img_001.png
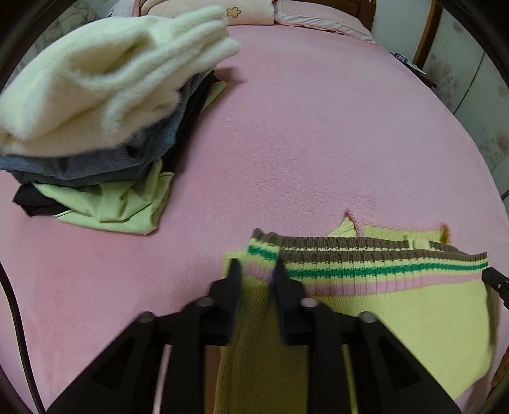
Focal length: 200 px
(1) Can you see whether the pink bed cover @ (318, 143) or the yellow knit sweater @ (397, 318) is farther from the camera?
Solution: the pink bed cover
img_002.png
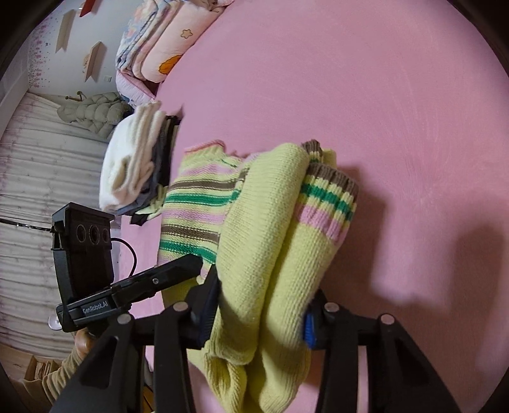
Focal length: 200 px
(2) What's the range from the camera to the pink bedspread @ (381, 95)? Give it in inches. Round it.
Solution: approximately 4 in
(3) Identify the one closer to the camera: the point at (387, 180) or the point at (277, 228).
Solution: the point at (277, 228)
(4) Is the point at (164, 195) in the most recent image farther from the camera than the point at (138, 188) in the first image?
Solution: yes
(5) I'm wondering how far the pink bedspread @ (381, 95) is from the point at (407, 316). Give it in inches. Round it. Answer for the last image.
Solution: approximately 7 in
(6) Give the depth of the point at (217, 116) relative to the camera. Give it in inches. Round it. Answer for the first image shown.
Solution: approximately 8 in
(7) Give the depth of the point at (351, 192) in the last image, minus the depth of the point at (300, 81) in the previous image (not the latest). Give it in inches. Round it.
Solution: -7 in
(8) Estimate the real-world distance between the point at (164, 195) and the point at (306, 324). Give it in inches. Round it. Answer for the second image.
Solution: approximately 17 in
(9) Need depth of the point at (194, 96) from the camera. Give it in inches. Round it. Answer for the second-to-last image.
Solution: approximately 8 in
